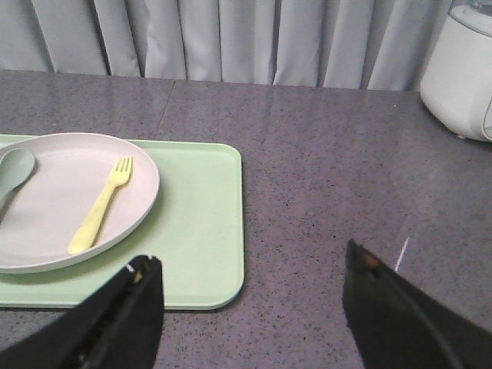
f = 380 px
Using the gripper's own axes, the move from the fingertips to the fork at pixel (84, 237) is 0.167 m left, 0.125 m down and 0.243 m forward.
